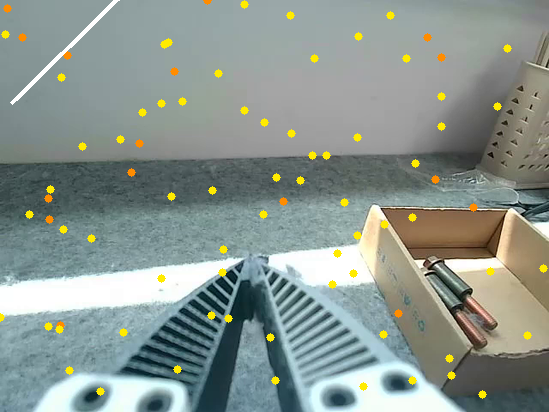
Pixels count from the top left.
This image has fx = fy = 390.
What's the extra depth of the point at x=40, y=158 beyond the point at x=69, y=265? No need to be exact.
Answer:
Around 12 cm deeper.
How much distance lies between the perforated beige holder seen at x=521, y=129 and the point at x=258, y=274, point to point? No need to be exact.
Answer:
Somewhere around 54 cm.
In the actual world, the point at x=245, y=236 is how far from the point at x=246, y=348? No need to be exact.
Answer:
~12 cm
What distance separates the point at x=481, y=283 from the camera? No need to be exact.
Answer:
The point at x=481, y=283 sits about 36 cm away.
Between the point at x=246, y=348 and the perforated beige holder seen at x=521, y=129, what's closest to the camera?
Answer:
The point at x=246, y=348 is the nearer one.
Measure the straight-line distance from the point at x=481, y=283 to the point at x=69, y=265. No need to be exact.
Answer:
Around 36 cm.
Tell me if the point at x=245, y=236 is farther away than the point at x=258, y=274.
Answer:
yes
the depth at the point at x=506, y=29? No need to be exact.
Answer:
Depth: 53 cm.
